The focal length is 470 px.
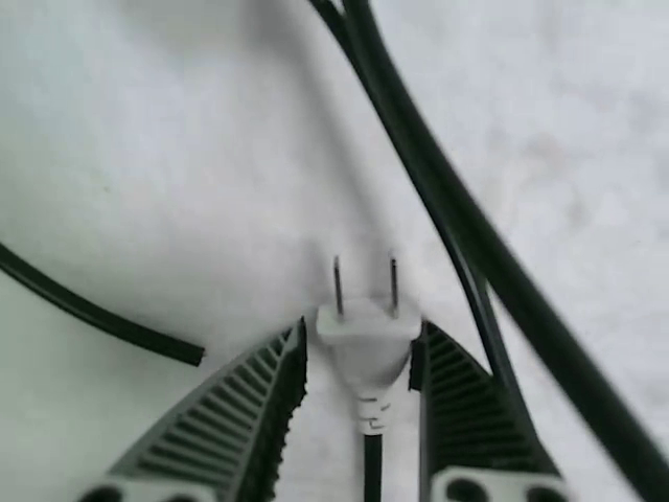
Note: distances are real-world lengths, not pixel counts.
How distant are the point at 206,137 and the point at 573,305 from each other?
99mm

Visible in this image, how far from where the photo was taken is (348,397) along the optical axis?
0.135 meters

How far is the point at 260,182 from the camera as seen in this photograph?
4.51 inches

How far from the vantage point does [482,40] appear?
95 millimetres

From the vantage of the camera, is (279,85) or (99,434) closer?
(279,85)

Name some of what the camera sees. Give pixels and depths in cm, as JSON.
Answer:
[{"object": "white two-prong plug", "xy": [366, 340], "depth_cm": 11.7}]

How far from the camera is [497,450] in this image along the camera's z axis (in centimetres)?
8.3

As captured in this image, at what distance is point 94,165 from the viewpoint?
11.3cm

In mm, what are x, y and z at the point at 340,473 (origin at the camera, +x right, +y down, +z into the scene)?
(4, 70, 146)

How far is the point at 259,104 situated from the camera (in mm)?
107

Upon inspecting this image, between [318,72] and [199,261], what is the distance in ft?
0.184

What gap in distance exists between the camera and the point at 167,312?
130 millimetres

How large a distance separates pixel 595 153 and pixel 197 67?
0.089 metres

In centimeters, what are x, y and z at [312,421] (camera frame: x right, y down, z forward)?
(-0.4, 5.2, 13.9)

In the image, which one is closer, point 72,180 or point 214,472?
point 214,472

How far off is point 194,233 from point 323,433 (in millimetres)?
70

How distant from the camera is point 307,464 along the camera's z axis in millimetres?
145
